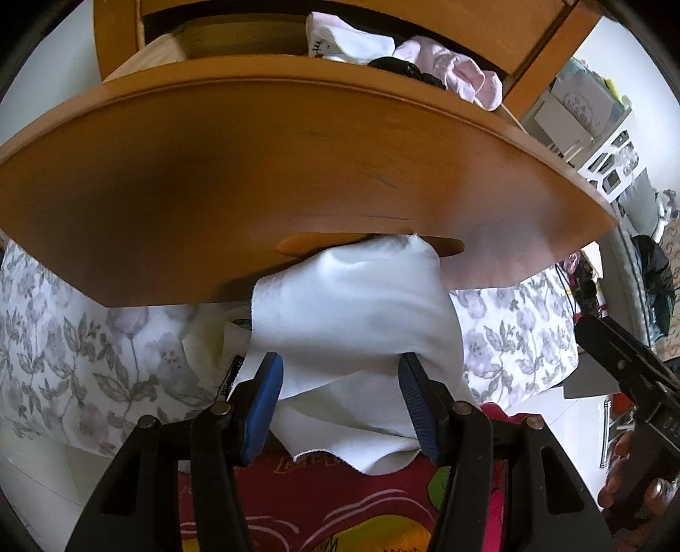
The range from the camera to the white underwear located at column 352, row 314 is 12.4 cm.
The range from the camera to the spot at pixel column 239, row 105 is 4.5 cm.
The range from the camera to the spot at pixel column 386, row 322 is 12.3 cm.
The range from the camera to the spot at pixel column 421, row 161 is 7.0 cm.
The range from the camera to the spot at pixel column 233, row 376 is 23.2 cm.
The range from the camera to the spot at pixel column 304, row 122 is 5.3 cm.
